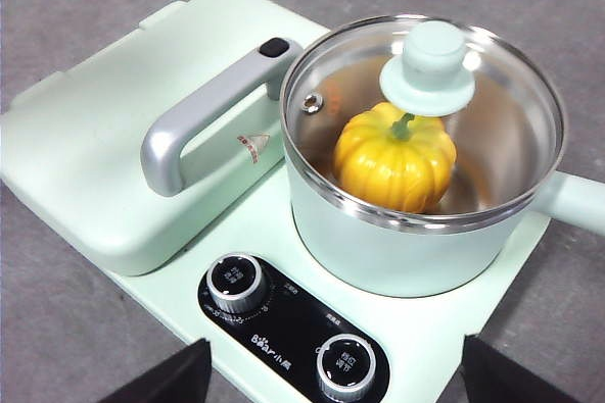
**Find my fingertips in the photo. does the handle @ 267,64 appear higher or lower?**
higher

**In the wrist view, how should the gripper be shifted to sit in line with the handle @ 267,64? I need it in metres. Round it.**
0.05 m to the left, then 0.07 m up

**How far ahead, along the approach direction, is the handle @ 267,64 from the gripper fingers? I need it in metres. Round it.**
0.22 m

